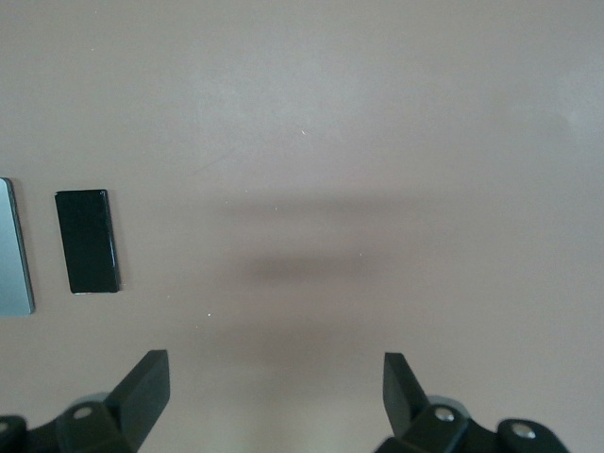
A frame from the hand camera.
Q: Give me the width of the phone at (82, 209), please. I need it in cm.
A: 7.8 cm or so.
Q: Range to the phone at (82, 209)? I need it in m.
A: It's 0.532 m away.
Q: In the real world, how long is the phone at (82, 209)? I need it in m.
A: Around 0.156 m, longest side.
